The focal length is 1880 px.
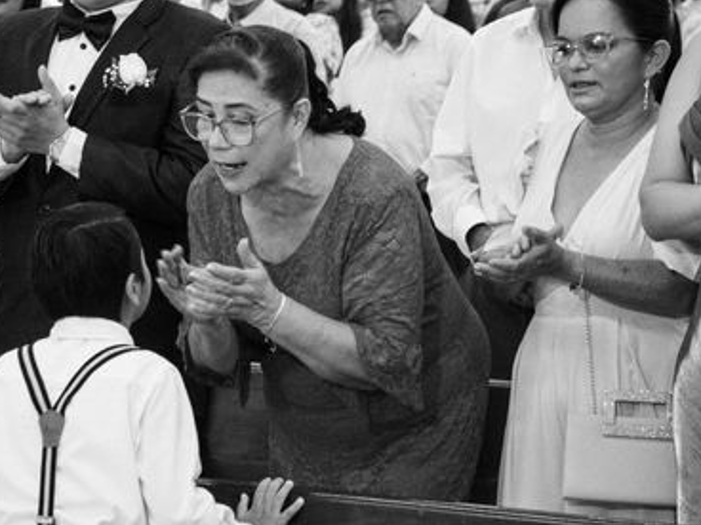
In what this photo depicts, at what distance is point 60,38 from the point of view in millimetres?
3771

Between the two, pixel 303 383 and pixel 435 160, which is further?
pixel 435 160

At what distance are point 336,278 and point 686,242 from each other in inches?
24.1

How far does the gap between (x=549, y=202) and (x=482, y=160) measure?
2.17ft

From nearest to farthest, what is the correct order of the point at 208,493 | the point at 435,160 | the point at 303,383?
the point at 208,493, the point at 303,383, the point at 435,160

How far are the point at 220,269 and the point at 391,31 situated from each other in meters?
4.82

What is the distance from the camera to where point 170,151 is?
363 centimetres

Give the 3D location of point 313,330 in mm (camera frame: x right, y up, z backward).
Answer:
(-60, -110, -3061)

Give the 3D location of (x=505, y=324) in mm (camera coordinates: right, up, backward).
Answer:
(405, -162, -4942)

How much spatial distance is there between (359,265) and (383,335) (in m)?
0.13

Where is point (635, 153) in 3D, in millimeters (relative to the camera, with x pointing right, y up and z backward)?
(521, 200, -3467)

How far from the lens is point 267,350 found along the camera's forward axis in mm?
3293

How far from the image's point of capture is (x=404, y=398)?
316cm

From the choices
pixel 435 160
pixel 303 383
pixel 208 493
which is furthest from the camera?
pixel 435 160

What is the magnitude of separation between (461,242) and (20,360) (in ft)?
4.70

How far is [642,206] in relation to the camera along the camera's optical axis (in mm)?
3199

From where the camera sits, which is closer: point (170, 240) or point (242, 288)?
point (242, 288)

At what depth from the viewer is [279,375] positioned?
130 inches

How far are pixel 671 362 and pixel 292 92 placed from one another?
0.87 metres

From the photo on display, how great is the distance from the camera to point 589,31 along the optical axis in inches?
138

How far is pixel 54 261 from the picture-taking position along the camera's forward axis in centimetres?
284

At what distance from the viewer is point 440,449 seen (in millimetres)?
3321

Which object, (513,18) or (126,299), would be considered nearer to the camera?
(126,299)
